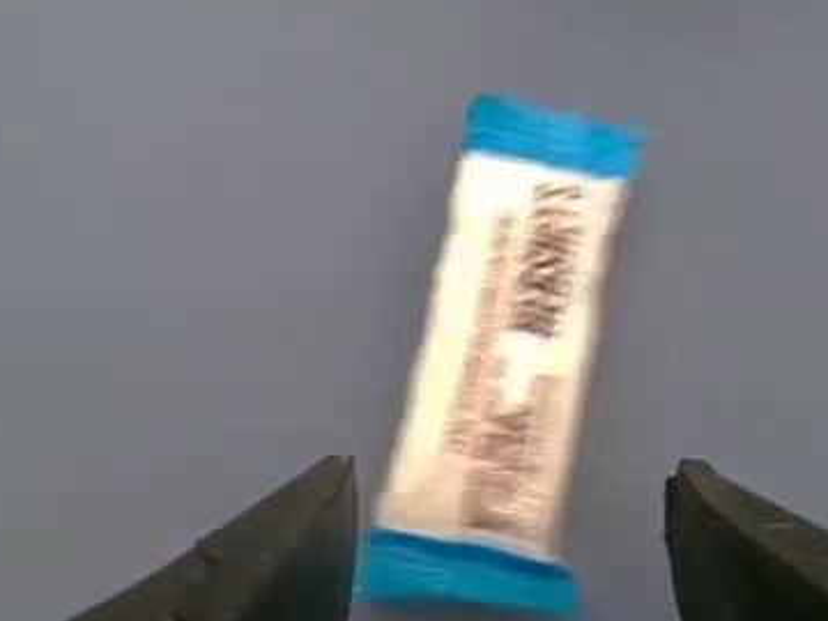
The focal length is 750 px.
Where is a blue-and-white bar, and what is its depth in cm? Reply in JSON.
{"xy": [511, 355], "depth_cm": 12.7}
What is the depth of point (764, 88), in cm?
16.5
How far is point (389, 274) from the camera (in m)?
0.15
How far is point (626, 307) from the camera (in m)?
0.14
